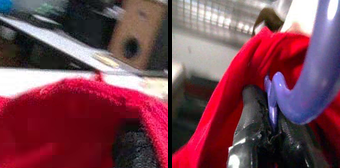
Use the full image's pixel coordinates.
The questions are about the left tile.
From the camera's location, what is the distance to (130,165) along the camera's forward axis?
0.07 meters

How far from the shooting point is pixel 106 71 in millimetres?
1145

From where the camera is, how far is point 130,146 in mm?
70

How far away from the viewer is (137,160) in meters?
0.07

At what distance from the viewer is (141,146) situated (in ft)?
0.23
